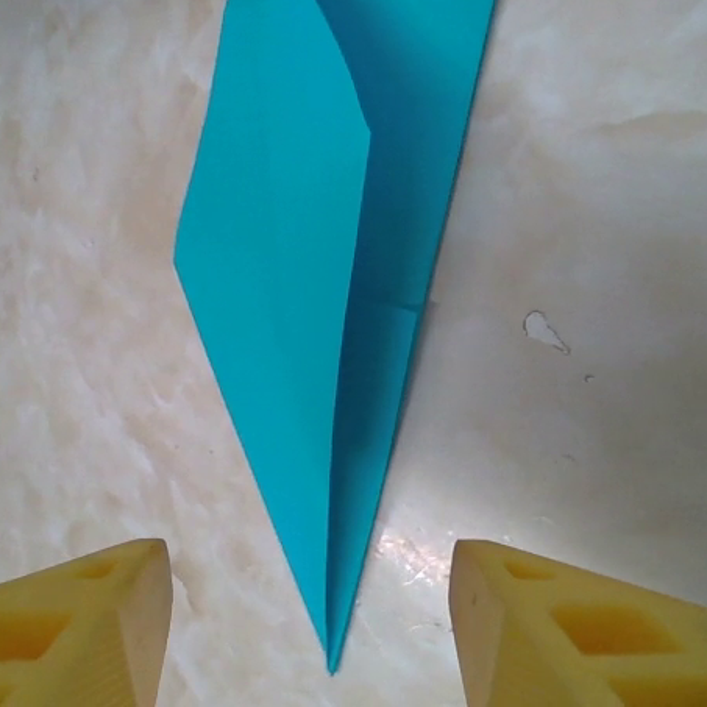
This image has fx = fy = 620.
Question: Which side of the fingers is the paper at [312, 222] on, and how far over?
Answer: Right by 0.1 centimetres.

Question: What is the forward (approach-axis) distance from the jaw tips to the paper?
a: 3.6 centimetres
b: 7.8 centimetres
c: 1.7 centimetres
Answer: b: 7.8 centimetres

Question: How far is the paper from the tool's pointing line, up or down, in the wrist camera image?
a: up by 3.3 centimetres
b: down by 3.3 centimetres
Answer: a: up by 3.3 centimetres

